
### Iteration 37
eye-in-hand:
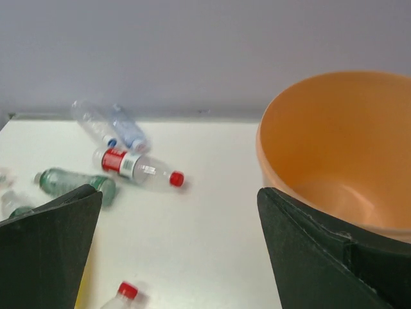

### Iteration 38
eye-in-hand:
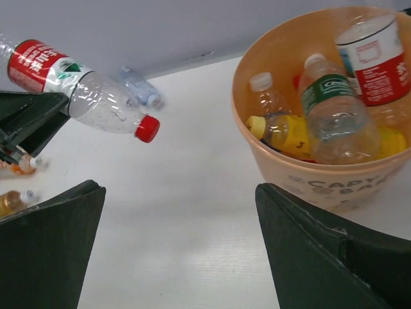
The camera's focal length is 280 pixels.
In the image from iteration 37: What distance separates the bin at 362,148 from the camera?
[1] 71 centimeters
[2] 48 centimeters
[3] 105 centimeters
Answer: 2
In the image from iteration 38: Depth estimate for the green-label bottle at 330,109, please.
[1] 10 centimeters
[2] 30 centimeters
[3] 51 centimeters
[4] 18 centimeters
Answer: 2
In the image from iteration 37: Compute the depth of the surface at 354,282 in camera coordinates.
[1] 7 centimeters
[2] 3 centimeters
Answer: 1
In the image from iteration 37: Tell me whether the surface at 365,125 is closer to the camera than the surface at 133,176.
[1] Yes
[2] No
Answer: 1
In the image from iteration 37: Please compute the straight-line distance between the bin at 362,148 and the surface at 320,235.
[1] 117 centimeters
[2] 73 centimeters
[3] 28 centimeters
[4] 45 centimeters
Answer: 4
